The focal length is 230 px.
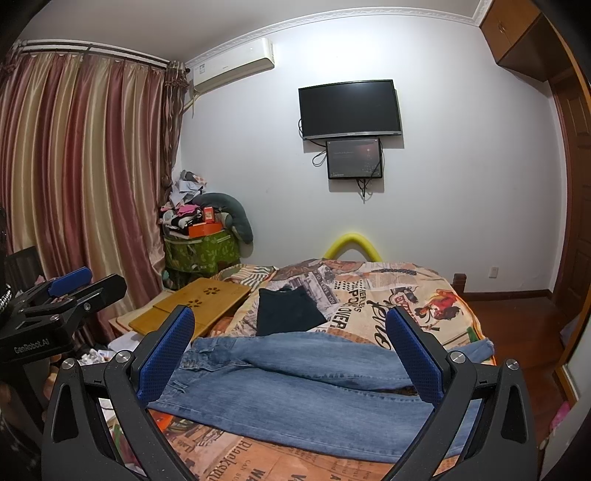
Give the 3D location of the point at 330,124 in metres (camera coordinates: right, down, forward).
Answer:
(0.311, -0.897, 1.503)

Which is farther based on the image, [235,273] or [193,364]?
[235,273]

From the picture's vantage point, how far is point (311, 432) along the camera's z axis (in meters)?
0.248

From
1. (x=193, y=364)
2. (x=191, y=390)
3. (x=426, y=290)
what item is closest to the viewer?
(x=191, y=390)

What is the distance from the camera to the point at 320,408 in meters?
0.313

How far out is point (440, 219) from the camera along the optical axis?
1.441 metres

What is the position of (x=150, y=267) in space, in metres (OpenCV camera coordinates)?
(-1.161, 0.181, 1.668)

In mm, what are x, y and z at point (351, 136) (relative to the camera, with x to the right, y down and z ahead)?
(459, -796, 1484)

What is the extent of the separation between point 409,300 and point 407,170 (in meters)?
1.129

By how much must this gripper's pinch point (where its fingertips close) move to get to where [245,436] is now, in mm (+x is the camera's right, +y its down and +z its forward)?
(-62, 236, 110)

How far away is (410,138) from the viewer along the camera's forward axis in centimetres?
137.1

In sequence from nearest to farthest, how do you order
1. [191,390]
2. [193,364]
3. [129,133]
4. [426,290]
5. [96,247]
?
[191,390] → [193,364] → [426,290] → [96,247] → [129,133]

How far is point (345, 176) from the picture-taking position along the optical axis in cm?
156.7

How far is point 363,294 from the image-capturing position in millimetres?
830

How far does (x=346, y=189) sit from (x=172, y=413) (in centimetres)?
168.6

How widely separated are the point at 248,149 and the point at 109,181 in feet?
4.076

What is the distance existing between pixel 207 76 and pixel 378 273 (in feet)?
7.368

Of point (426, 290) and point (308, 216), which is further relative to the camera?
point (308, 216)

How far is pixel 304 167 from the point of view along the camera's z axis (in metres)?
1.739

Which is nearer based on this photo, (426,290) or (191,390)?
(191,390)

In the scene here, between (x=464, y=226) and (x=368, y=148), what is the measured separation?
953 mm

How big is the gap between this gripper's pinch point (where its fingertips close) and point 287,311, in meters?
0.668

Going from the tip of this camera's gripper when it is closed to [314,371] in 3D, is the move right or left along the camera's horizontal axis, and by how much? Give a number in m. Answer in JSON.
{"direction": "right", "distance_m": 0.053}

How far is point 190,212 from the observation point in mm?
1762

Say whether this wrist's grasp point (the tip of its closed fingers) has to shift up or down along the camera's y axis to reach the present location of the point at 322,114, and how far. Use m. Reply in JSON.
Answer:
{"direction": "up", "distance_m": 1.024}

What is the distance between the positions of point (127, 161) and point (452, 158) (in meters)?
2.604

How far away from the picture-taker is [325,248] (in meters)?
1.844
